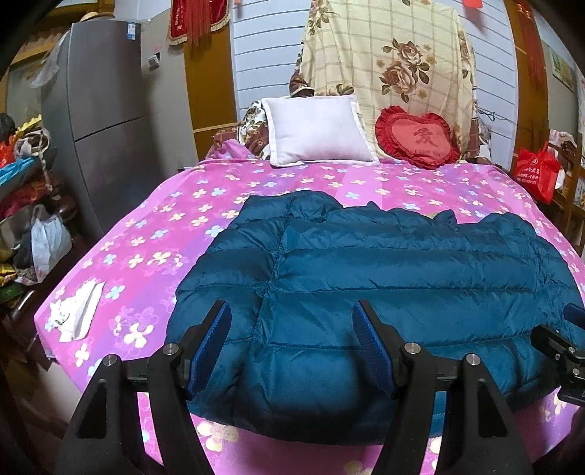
Which has the larger distance to the camera, the point at (449,178) or the point at (224,94)?
Answer: The point at (224,94).
How far away does the point at (226,276) sit from the point where this was shot? A rough figure will do.
Answer: 8 inches.
Farther one, the point at (276,243) or the point at (358,324)?
Answer: The point at (276,243).
depth from camera for the point at (125,278)
A rough figure will do.
Answer: 13 inches.
In this picture, how far from the camera is the point at (142,259)? A rough figure will do.
Answer: 14 inches.
The point at (224,94) is how far from the point at (276,243)? A rough figure will do.
Answer: 50 inches.
